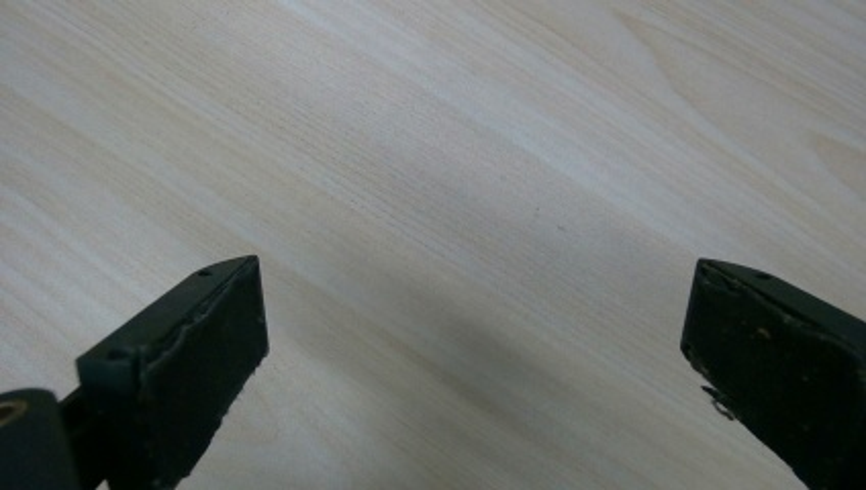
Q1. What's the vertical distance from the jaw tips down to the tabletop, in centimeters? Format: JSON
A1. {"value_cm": 4.2}

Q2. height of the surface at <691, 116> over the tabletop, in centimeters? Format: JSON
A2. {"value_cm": 0.0}

